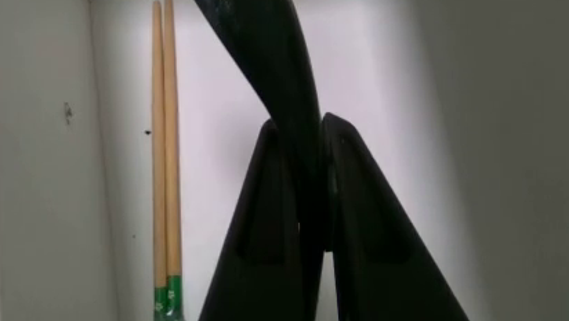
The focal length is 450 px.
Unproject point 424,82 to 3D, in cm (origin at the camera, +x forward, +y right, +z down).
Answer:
(23.4, 7.2, -4.0)

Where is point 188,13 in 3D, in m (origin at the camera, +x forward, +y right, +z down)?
(0.248, -0.054, -0.082)

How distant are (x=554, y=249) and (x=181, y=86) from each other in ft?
0.684

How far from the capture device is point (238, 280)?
73 mm

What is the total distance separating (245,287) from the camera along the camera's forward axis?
0.072m

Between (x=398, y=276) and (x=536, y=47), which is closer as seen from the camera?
(x=398, y=276)

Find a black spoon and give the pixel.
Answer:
[238,3]

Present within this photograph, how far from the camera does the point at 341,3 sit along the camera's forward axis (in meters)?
0.244

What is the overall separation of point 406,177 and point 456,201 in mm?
26

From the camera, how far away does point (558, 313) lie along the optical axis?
0.222 m

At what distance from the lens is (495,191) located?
0.226 meters

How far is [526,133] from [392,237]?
183mm

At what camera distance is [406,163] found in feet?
0.750

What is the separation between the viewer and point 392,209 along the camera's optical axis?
86 millimetres

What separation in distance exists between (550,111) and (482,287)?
0.317 feet

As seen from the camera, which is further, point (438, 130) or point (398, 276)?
point (438, 130)

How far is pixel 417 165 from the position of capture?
228mm
